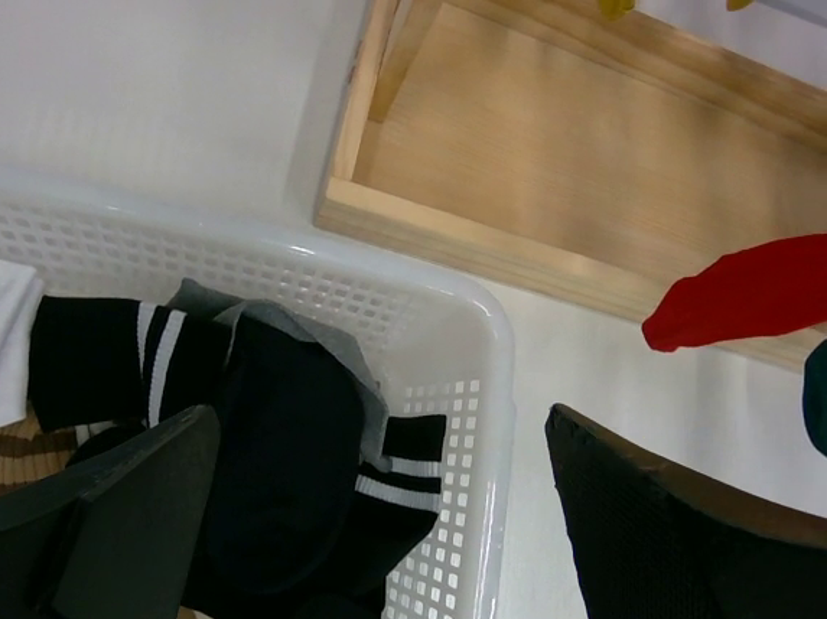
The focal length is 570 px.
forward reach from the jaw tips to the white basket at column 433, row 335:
14.0 cm
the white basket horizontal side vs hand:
right
